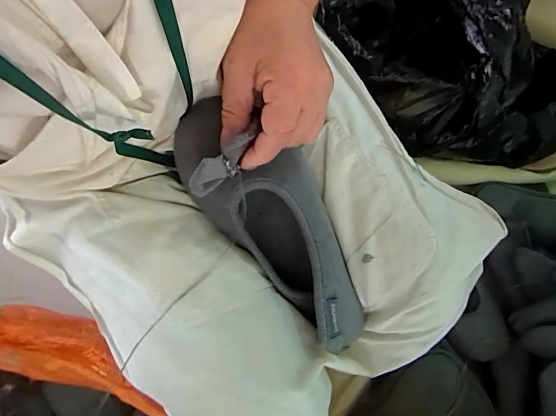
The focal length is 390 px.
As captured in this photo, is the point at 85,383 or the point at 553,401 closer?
the point at 85,383

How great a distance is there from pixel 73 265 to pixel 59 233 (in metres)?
0.030

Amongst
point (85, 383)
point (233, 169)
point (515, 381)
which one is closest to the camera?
point (233, 169)

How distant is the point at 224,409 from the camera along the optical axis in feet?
0.944

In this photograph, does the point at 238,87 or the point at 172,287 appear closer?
the point at 238,87

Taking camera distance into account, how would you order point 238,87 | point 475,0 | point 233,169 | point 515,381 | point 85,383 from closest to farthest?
point 238,87, point 233,169, point 85,383, point 475,0, point 515,381

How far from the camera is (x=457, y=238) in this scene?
0.340 meters

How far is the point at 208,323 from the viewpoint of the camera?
11.68 inches

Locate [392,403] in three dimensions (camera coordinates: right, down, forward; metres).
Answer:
(0.200, 0.343, 0.685)

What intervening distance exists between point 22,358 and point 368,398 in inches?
21.81

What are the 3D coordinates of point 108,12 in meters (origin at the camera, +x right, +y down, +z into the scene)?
(-0.083, -0.096, 0.192)

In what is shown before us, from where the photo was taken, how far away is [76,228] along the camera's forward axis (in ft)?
1.077

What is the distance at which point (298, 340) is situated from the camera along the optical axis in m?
0.321

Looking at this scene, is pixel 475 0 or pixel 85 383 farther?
pixel 475 0

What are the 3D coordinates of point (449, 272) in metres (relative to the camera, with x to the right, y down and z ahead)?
(0.142, 0.053, 0.323)

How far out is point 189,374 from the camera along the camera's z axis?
0.298m

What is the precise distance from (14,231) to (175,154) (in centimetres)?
15.2

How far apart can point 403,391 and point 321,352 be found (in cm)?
44.7

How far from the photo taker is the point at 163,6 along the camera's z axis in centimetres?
20.7

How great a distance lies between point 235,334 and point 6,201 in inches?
9.85

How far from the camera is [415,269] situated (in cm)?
32.0

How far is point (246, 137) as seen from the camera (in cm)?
27.3

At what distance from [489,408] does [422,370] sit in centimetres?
11.3
